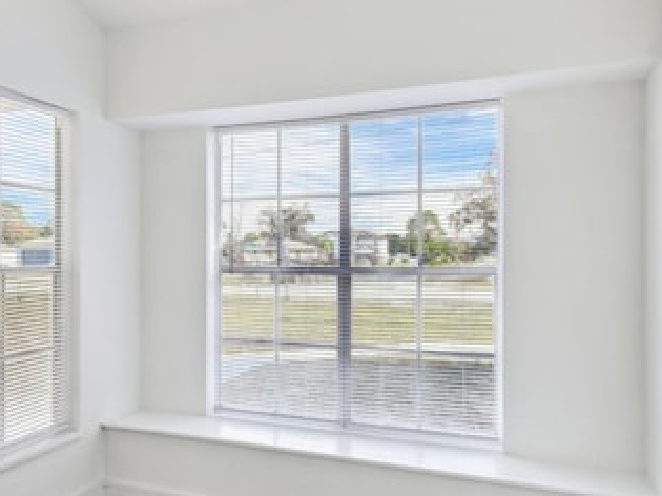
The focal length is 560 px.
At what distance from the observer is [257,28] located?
2.85 meters

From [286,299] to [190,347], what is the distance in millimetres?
657

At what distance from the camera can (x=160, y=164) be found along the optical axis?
3.32 metres

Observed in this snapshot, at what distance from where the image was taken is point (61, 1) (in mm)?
2718

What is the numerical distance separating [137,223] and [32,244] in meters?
0.78

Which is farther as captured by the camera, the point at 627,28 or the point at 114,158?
the point at 114,158

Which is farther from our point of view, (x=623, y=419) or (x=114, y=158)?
(x=114, y=158)

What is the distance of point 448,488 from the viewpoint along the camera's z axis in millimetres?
2529

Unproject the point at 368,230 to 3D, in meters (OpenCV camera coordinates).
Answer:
(0.18, -0.09, 3.10)

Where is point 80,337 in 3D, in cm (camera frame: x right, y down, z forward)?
(-135, 48, 282)

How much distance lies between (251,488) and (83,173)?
187cm

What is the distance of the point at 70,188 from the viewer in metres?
2.81

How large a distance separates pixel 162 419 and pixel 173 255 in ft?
3.16

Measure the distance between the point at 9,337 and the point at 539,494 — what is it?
2454 millimetres

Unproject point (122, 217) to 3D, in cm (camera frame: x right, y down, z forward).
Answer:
(-125, -18, 318)

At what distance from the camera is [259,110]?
9.65 feet

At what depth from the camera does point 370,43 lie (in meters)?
2.70

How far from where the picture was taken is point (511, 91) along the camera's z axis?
2.76 metres

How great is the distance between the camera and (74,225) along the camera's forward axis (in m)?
2.80

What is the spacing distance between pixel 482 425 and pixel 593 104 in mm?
1594

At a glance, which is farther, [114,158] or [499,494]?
[114,158]
